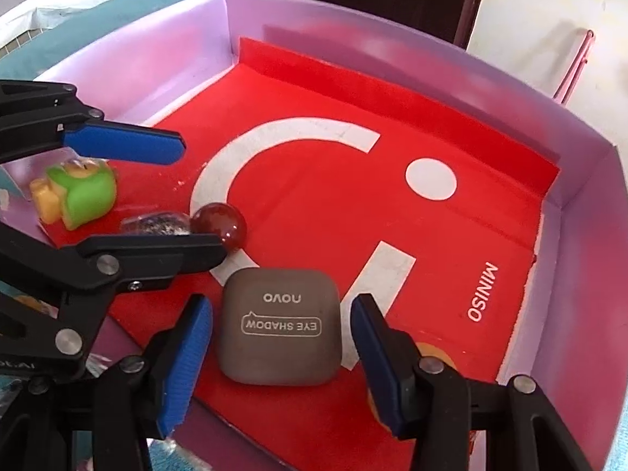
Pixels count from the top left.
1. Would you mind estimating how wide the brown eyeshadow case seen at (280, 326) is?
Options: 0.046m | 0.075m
0.046m
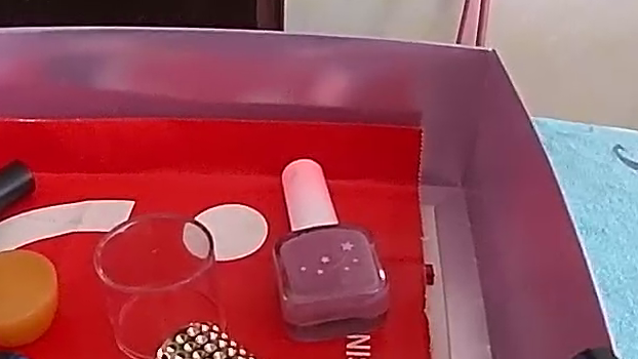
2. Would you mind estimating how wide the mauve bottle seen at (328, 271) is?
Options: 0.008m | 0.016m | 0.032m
0.032m
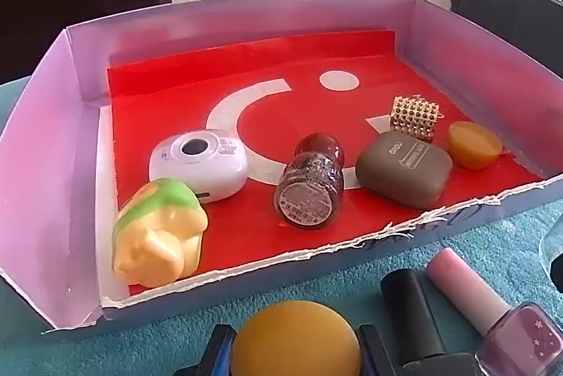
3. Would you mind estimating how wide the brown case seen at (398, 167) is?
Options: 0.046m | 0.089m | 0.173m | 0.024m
0.046m
